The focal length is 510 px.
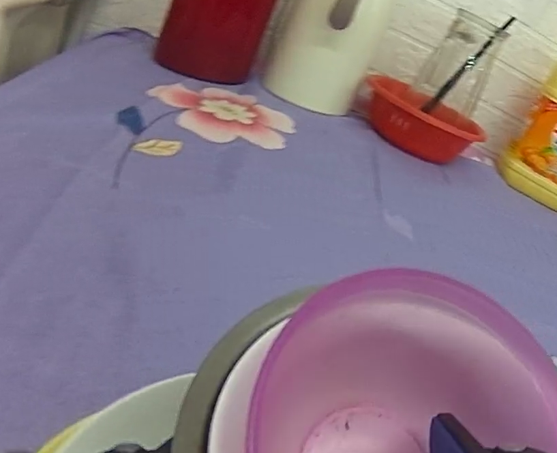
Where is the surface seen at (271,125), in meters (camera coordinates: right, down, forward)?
(-0.009, -0.110, 0.550)

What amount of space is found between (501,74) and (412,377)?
0.746m

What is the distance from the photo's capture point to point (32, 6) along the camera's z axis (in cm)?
58.8

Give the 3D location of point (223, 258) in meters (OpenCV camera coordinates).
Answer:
(-0.035, 0.020, 0.322)

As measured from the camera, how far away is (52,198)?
1.018 ft

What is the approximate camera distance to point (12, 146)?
0.345 meters

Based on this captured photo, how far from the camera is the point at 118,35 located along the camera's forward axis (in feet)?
2.234

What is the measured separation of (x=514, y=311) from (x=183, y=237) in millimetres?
282

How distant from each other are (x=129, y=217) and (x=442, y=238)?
0.292 meters

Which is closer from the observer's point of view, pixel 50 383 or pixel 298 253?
pixel 50 383

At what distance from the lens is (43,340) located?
0.723 feet

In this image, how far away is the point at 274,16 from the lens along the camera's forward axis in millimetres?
714

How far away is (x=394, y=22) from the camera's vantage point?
0.733 m

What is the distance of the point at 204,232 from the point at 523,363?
0.237 meters

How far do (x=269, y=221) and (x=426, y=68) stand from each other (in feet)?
1.252

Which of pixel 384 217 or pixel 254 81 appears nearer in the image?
pixel 384 217

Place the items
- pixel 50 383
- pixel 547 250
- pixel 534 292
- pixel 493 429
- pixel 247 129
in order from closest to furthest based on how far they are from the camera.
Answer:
1. pixel 493 429
2. pixel 50 383
3. pixel 534 292
4. pixel 247 129
5. pixel 547 250

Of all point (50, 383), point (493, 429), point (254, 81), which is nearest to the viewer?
point (493, 429)

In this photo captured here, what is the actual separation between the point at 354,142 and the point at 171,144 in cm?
25.4

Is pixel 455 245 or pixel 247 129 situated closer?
pixel 455 245

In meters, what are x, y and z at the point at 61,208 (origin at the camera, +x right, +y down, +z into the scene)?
(-0.140, -0.015, 0.307)

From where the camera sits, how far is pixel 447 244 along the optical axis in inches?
18.11

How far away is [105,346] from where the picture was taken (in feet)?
0.761
